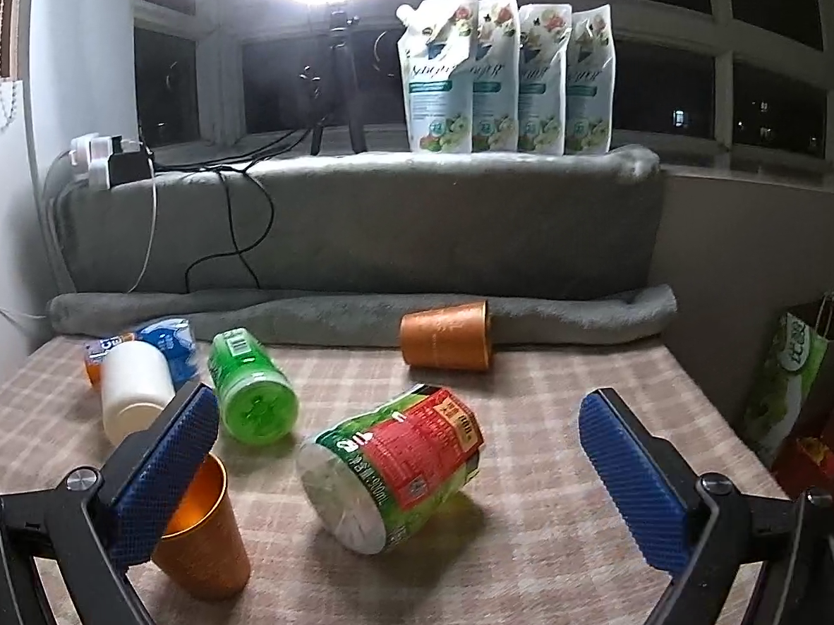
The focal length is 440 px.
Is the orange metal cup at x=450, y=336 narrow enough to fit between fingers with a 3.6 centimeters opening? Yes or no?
no
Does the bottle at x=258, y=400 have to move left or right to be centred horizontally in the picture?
right
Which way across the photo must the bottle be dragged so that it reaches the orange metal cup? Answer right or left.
right
